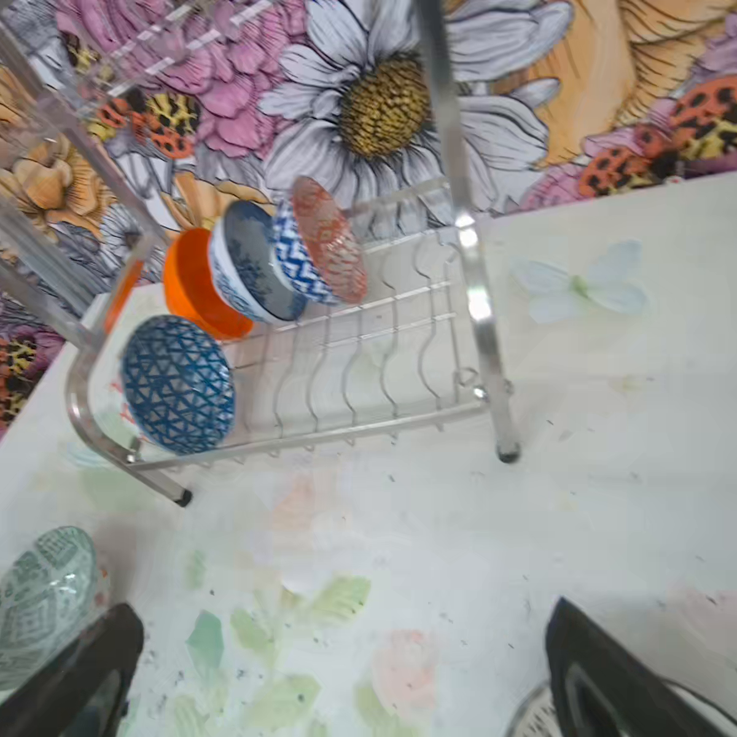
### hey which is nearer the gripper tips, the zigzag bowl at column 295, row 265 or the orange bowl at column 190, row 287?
the zigzag bowl

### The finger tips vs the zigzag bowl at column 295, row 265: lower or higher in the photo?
lower

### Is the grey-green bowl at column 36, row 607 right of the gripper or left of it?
left

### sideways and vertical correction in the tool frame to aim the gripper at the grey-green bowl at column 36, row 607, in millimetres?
left: 281 mm and down: 255 mm

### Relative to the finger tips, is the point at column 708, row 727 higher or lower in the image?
lower

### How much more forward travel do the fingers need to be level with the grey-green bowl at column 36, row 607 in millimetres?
201 mm

